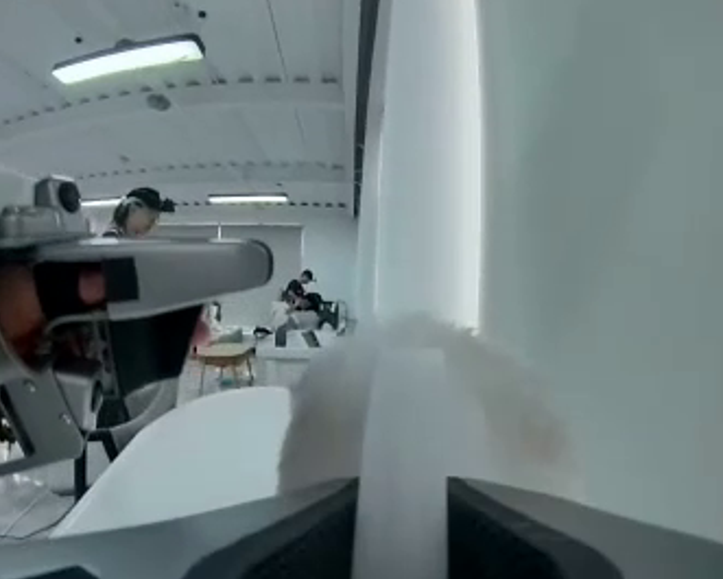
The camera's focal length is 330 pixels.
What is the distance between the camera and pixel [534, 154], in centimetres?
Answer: Pixel [534, 154] sits about 38.0 cm away.
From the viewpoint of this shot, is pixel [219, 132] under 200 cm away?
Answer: No
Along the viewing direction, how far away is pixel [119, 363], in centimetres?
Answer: About 16.9 cm.
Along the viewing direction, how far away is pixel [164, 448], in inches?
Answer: 32.8 in.
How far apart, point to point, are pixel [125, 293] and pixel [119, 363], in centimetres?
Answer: Looks like 6.5 cm.
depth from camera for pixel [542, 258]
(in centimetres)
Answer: Approximately 36.1 cm.
